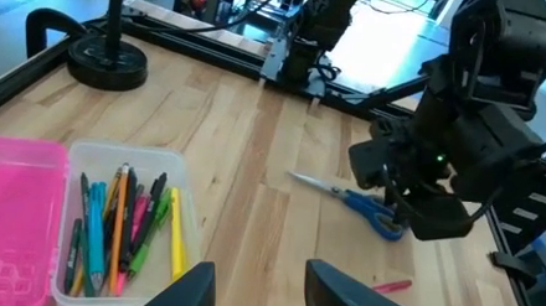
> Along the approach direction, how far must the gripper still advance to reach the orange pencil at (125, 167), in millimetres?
369 mm.
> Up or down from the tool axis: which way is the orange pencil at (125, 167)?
Down.
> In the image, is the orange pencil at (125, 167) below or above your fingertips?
Above.
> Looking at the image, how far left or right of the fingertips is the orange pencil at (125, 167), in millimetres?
130 mm to the left.
